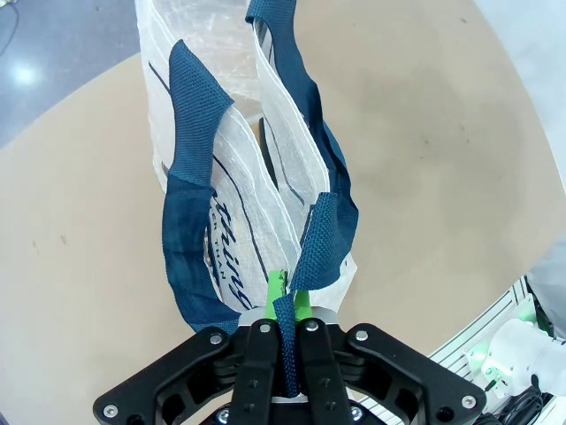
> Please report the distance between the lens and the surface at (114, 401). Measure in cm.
7.2 centimeters
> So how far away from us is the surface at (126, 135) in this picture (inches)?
15.1 inches
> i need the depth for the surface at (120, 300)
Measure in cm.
37.9 centimeters
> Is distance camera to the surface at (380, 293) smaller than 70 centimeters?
yes
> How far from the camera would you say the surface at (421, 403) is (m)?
0.074 meters
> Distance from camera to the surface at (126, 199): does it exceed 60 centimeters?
no
